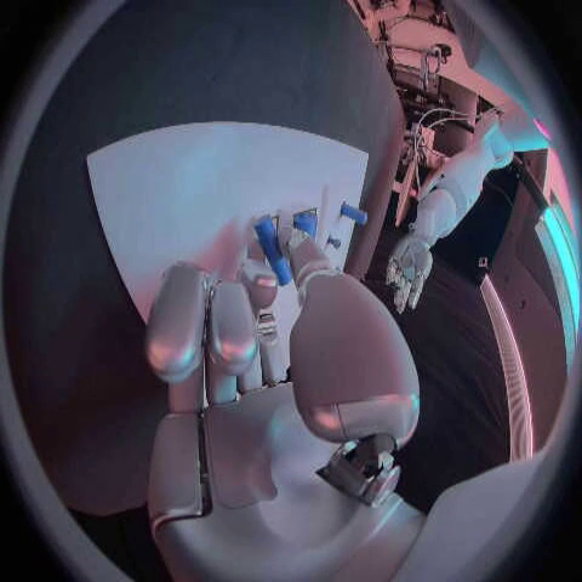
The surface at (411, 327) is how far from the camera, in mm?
Roughly 1019mm
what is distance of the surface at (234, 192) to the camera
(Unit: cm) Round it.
Roughly 12cm
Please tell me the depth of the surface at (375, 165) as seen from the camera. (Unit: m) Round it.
Roughly 0.32m
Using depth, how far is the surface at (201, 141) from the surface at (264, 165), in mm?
Roughly 59mm
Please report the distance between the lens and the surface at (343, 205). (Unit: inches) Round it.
Roughly 10in
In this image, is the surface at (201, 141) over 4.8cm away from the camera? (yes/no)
Yes
